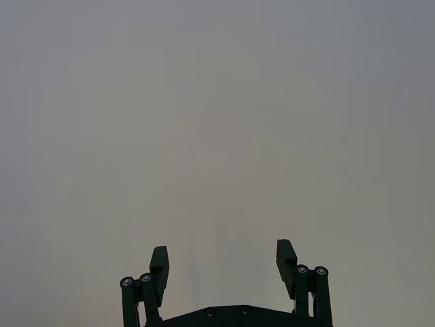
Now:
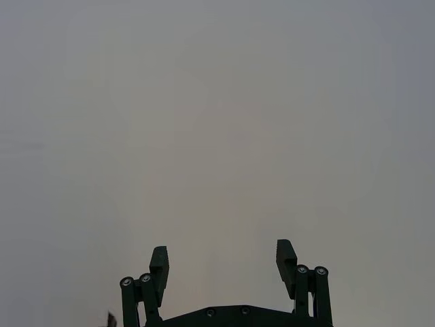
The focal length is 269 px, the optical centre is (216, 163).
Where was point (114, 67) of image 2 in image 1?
[11, 75]
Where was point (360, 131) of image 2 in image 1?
[272, 129]
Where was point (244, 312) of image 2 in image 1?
on the gripper
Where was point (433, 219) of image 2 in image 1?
[340, 205]
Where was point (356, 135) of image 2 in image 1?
[269, 134]
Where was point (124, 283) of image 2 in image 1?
on the gripper
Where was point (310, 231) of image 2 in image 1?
[238, 229]
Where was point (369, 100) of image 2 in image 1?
[277, 100]
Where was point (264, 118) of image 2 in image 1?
[181, 123]
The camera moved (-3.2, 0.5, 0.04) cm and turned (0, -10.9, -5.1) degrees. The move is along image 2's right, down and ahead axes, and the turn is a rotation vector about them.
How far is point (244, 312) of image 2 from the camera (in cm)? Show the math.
Match in image 1: it moves with the camera, so can't triangulate
Depth by eye ≈ 10.9 cm
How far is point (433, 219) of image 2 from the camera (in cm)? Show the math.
Match in image 1: (340, 205)
Lens distortion: small
With the camera's turn undone = (340, 205) rotated by (0, 10.9, 5.1) degrees = (404, 224)
Disparity in x = 404 - 433 = -29 px
Pixels from centre = 404 - 216 = 188 px
Depth = (focal length * move right - pixels from centre * move ahead) / disparity = (269 * (-3.2) - 188 * 0.04) / (-29) = (-860.8 - 7.52) / (-29) = -868.32 / (-29) = 29.9 cm
